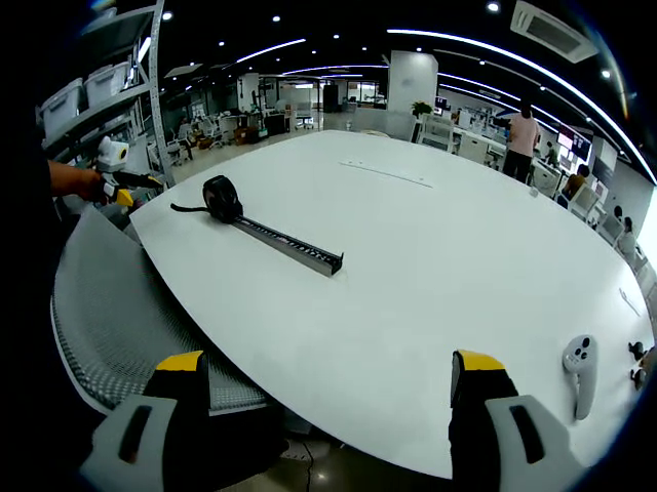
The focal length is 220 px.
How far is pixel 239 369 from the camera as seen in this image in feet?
0.619

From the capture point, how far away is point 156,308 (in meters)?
0.235

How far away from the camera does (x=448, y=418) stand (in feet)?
0.470

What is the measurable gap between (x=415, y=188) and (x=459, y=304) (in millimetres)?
368

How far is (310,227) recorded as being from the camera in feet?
1.231

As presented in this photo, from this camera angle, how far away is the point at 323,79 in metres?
4.889

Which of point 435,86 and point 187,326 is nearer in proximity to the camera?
point 187,326

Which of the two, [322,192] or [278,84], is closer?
[322,192]

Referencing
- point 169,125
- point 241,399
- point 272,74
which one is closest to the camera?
point 241,399

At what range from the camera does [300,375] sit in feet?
0.615

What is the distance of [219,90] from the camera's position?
4114 mm

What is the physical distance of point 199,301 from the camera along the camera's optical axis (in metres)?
0.248

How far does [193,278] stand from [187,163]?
15.149ft

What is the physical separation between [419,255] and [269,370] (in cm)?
26.7

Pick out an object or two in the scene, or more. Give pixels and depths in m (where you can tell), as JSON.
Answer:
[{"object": "grey mesh chair seat", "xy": [113, 319]}, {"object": "tape measure", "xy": [223, 196], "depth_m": 0.356}]

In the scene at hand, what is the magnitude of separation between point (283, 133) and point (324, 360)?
5.502m

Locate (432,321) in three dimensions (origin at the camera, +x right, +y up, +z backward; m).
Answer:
(0.122, -0.082, -0.234)

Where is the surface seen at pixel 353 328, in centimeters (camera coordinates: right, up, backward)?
(2.4, -8.3, -23.0)
